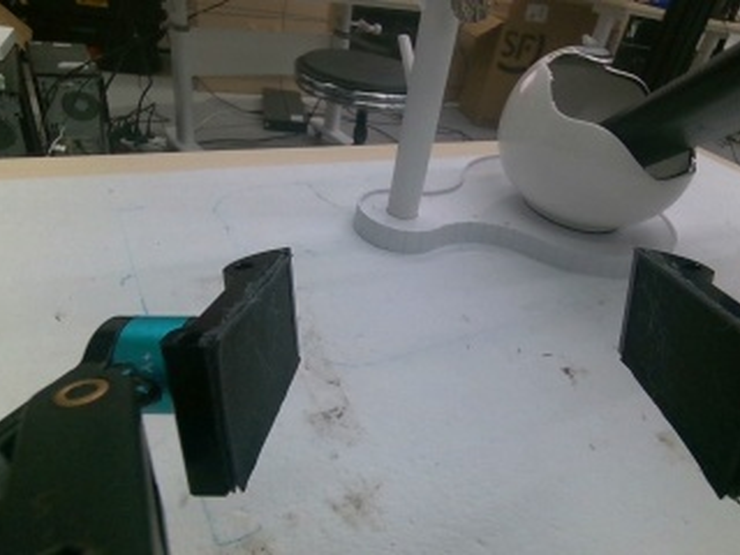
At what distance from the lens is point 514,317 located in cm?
27.2

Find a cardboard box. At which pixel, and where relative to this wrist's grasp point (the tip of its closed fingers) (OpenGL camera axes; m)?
(521, 45), offset (0.718, 1.140, -2.266)

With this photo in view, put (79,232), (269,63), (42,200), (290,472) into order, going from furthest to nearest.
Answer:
1. (269,63)
2. (42,200)
3. (79,232)
4. (290,472)

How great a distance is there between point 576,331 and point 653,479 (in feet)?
0.300

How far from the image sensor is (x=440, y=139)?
2.327 m

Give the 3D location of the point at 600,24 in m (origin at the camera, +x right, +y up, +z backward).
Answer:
(0.965, 1.064, -2.013)

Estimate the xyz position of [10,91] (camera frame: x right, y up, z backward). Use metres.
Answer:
(-0.792, 0.413, -1.184)

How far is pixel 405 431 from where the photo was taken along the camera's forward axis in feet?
0.656

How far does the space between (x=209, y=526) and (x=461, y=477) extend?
0.288 ft

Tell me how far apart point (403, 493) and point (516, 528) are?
0.136 ft

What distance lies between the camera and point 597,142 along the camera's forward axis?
0.919 ft

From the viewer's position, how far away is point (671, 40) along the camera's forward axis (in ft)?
4.166

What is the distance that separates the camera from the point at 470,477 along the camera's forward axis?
0.611 feet

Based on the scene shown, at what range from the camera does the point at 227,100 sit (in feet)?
7.565

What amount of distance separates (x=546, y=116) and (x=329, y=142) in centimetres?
186.1

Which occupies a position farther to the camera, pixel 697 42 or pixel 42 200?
pixel 697 42

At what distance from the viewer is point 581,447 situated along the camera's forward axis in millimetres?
204

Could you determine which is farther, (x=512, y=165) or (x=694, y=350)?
(x=512, y=165)

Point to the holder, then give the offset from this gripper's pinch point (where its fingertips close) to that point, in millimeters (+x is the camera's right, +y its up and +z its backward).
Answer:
(572,149), offset (100, 84, -177)
